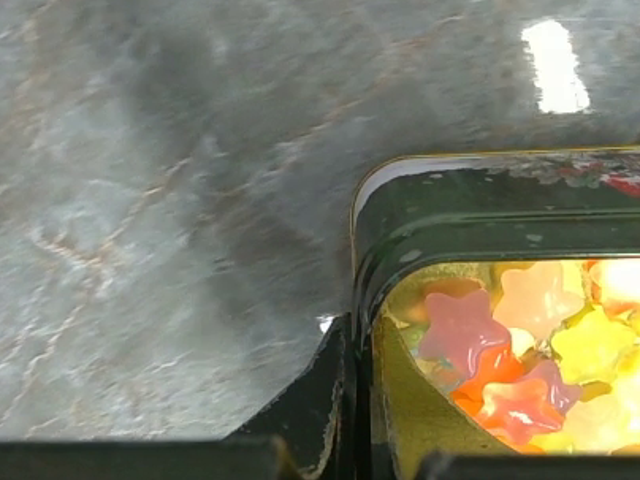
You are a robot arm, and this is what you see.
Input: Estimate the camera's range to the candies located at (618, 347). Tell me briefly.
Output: Roughly 150 mm.
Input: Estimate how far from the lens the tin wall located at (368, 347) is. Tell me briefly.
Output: Its depth is about 116 mm.
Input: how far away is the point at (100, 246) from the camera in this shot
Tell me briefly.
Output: Around 158 mm.
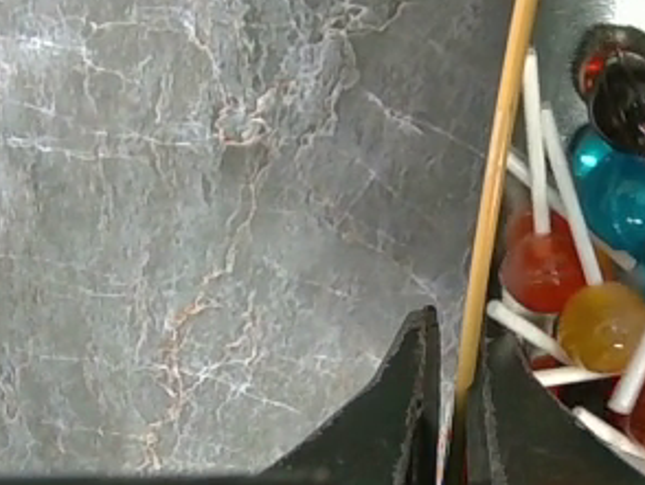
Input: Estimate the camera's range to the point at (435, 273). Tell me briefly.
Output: Roughly 169 mm.
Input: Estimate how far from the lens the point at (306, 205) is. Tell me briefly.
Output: Its depth is about 171 mm.
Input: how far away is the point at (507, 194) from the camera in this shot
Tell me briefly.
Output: Around 151 mm.
